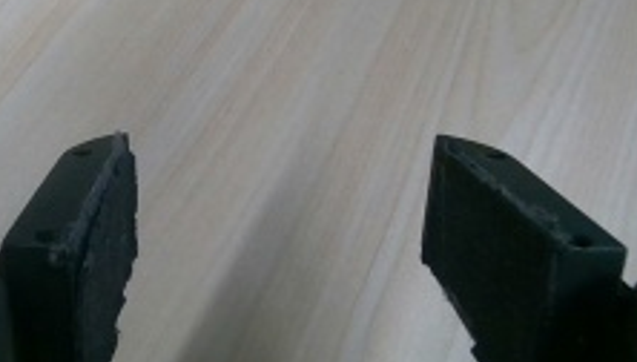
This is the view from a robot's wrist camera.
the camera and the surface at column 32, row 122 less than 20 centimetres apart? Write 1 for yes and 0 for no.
1
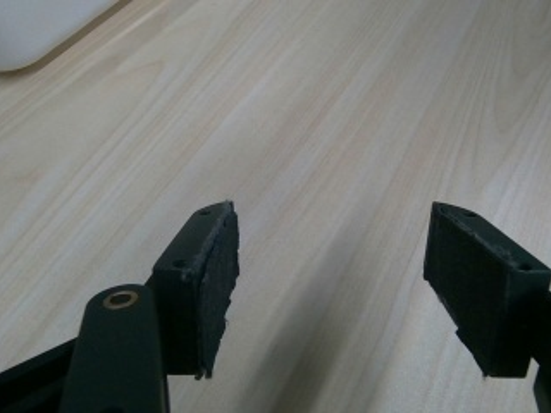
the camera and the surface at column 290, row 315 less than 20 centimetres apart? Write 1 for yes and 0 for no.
1
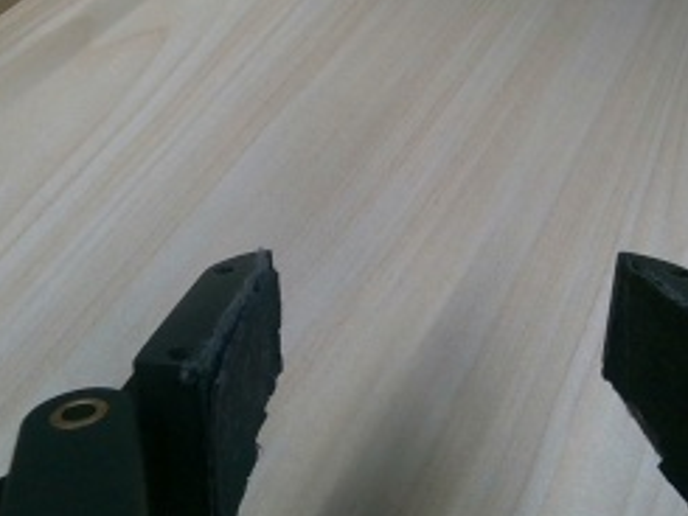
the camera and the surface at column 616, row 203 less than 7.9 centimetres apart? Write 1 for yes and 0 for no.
0
